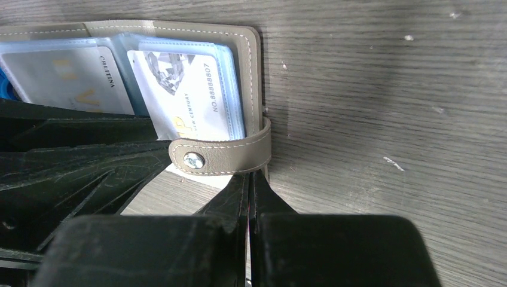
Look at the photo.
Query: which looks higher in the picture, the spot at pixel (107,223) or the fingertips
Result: The fingertips.
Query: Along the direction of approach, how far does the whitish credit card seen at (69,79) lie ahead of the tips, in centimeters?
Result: About 4cm.
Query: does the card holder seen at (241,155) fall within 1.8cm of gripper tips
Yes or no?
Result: No.
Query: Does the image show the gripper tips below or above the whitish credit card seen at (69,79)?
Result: Below.
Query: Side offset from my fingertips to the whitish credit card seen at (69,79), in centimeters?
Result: 10cm to the left.
